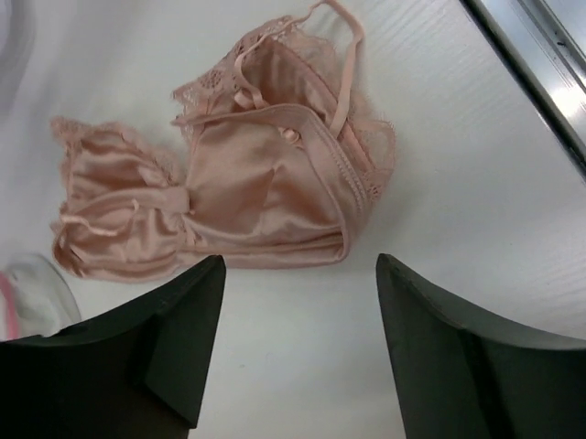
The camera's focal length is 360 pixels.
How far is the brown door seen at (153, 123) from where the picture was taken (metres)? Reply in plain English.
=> There isn't a brown door in this view.
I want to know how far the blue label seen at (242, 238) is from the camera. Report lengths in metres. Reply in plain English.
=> I don't see any blue label in this image.
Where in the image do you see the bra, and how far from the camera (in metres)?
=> (247, 183), 0.23 metres
